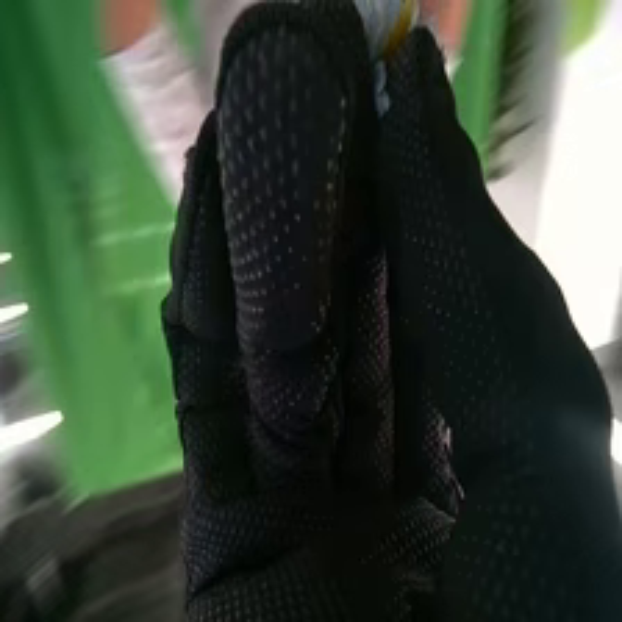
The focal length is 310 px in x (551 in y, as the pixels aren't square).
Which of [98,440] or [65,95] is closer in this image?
[65,95]

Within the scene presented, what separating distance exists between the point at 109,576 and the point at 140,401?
137.5 centimetres

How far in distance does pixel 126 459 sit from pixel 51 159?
2.357 feet

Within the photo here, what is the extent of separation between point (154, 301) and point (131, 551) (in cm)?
159.0

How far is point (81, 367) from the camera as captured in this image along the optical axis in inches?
47.17

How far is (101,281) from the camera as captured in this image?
1.16 metres

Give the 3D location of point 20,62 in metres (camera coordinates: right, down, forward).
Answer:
(-0.867, -0.410, 0.922)

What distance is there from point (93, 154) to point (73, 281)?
10.81 inches

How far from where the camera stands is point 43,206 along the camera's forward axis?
3.355 feet

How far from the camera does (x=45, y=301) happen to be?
109.0 cm

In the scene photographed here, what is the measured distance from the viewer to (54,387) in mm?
1172

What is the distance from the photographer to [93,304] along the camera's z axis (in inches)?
45.75

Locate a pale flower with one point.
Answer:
(379, 20)

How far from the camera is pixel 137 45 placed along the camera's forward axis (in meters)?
0.51

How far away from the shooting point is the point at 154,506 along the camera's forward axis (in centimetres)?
248.5

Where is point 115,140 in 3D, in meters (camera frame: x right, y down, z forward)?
(-0.684, -0.326, 1.069)

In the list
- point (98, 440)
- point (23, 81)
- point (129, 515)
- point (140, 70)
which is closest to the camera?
point (140, 70)
